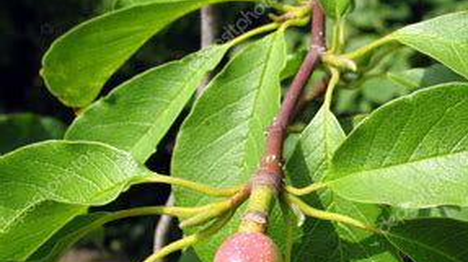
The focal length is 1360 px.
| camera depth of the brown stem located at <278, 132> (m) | 0.28 |
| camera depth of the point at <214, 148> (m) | 0.31 |
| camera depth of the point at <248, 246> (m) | 0.26 |
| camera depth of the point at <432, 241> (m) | 0.30 |
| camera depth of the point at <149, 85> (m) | 0.34 |
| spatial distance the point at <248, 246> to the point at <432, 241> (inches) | 2 |
